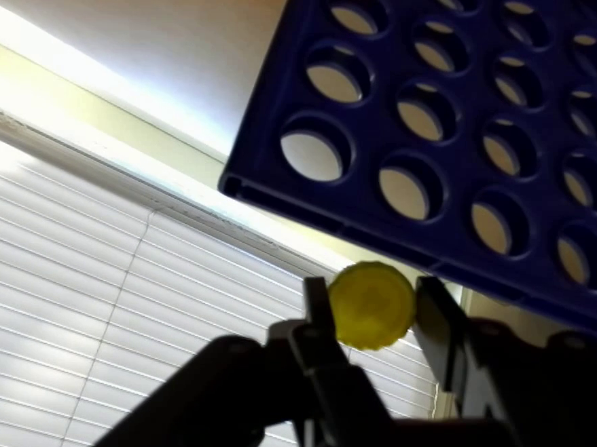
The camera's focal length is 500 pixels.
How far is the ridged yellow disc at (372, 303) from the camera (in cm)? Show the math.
Actual size ≈ 2.8 cm
Edge pixels: (365, 261), (380, 348)
Apparent size = √((380 − 365)² + (348 − 261)²) = 88 px
Depth = focal length × actual size ÷ apparent size = 500 × 2.8 ÷ 88 = 15.9 cm
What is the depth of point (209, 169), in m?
0.688
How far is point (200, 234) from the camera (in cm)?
63.7
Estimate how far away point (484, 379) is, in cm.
10.2
